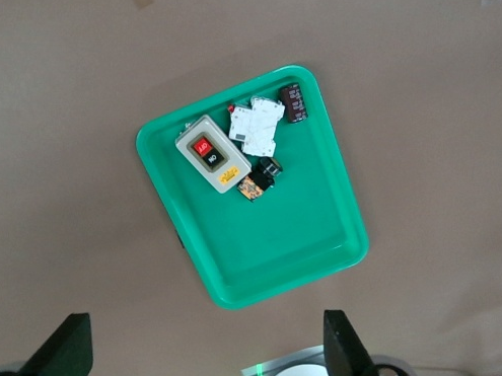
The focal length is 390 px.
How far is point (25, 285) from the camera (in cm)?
63.3
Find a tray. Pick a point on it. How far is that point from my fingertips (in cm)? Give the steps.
Where the fingertips would meet: pixel (209, 319), depth ~ 16.4 cm
Tray: pixel (259, 249), depth ~ 63.7 cm
Ahead = object depth - fingertip depth = 63.7 - 16.4 = 47.3 cm
Right of the fingertips ~ 5.0 cm
Down from the fingertips ~ 6.6 cm
Distance = sqrt(ahead**2 + right**2 + down**2) = sqrt(47.3**2 + 5.0**2 + 6.6**2) = 48.0 cm
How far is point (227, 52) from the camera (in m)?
0.54
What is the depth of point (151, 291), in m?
0.65
